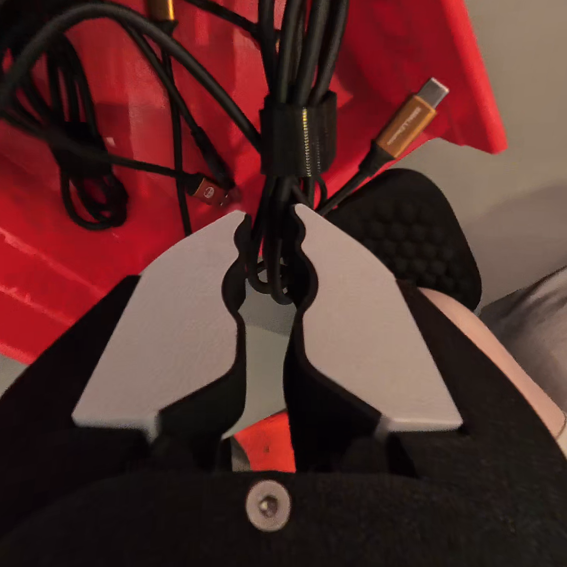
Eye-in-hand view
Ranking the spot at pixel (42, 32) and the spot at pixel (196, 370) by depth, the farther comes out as the spot at pixel (42, 32).
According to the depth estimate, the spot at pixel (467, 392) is 2.8 inches from the camera.
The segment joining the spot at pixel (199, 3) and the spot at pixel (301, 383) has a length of 5.3 inches.
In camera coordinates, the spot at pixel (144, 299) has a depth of 3.4 inches.
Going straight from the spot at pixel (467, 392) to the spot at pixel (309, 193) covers 3.7 inches.
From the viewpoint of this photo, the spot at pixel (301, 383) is 2.9 inches away.
